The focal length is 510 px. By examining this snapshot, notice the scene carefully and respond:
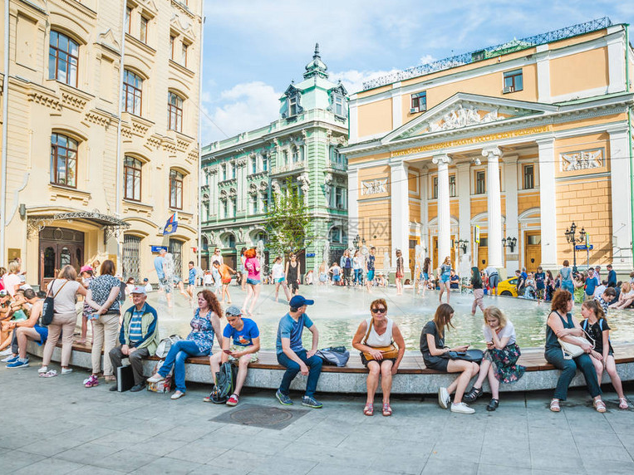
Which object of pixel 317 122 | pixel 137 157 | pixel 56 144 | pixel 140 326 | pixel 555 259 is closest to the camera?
pixel 140 326

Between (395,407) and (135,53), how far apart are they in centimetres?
2410

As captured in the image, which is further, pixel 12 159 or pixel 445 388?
pixel 12 159

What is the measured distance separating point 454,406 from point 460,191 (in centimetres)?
3600

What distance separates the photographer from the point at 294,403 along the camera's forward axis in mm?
6825

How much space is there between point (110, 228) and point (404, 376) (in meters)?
20.1

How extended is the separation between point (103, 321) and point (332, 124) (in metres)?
41.9

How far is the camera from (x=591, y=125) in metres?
31.5

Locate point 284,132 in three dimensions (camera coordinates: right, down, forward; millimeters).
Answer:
(-3149, -10252, 49614)

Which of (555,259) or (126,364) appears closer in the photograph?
(126,364)

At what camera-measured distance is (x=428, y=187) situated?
4249 cm

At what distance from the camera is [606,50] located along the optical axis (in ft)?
103

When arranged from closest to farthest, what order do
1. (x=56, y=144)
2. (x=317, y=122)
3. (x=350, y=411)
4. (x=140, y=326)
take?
(x=350, y=411)
(x=140, y=326)
(x=56, y=144)
(x=317, y=122)

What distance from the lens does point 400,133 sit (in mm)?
39053

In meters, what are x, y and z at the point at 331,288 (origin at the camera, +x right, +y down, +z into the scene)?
(0.77, 2.76, 27.43)

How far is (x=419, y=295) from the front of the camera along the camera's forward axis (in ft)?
77.2

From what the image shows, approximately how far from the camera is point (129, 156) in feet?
83.3

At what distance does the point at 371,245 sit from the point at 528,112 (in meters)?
15.5

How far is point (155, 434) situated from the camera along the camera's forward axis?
562cm

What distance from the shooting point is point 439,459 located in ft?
15.7

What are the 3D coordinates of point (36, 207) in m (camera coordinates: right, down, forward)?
(-10.85, -1.17, 19.89)

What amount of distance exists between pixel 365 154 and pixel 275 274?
2368cm

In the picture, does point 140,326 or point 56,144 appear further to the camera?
point 56,144
